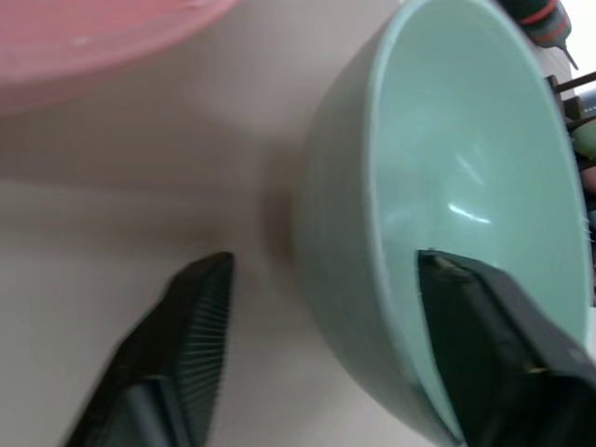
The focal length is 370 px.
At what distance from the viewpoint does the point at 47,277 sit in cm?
8.3

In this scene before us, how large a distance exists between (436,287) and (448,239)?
9.1cm

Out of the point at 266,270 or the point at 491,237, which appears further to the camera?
the point at 491,237

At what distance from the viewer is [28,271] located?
0.266ft

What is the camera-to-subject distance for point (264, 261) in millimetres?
116

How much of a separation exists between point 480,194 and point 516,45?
65 mm

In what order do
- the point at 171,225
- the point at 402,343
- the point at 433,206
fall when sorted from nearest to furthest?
the point at 402,343 → the point at 171,225 → the point at 433,206

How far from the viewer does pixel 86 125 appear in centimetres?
9.0

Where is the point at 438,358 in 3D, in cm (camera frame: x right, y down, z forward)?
(3.2, 3.0, 8.1)

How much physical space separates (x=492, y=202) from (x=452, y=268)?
10.7 cm

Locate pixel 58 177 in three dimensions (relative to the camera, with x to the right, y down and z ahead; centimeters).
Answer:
(-5.6, -1.1, 8.7)

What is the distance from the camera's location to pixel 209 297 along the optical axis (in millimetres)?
77

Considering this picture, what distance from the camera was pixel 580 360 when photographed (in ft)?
0.191

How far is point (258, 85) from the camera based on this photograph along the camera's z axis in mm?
131

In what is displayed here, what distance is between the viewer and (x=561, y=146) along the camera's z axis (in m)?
0.156

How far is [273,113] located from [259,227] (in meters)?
0.044

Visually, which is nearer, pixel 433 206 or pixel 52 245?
pixel 52 245

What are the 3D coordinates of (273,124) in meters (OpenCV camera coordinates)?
(-0.007, -0.036, 0.133)

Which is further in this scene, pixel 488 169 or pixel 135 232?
pixel 488 169

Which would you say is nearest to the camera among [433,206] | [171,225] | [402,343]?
[402,343]

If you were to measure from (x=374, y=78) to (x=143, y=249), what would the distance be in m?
0.070

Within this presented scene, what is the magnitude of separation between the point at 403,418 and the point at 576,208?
5.13 inches

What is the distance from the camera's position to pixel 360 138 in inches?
2.79
